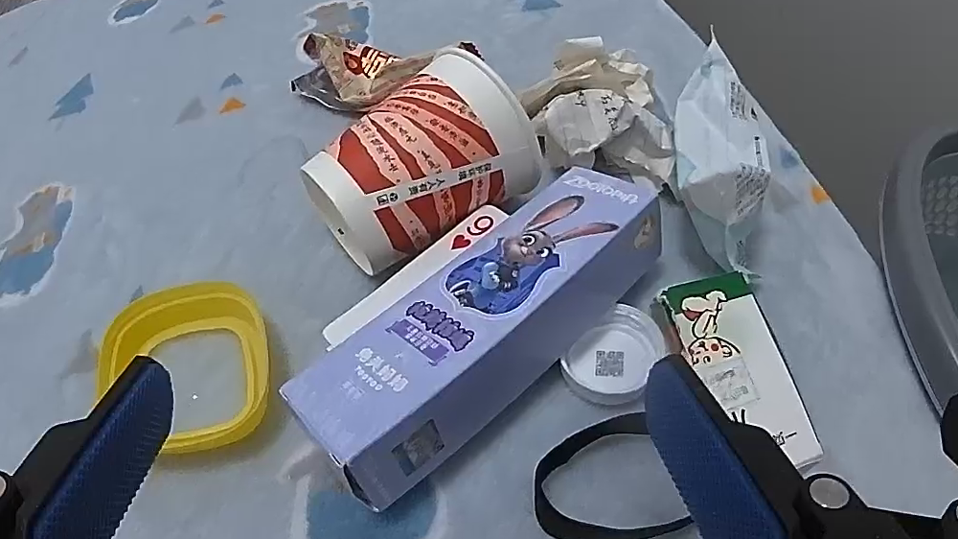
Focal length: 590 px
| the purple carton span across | 0.051 meters |
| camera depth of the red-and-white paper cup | 0.217 meters |
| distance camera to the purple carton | 0.184 meters |
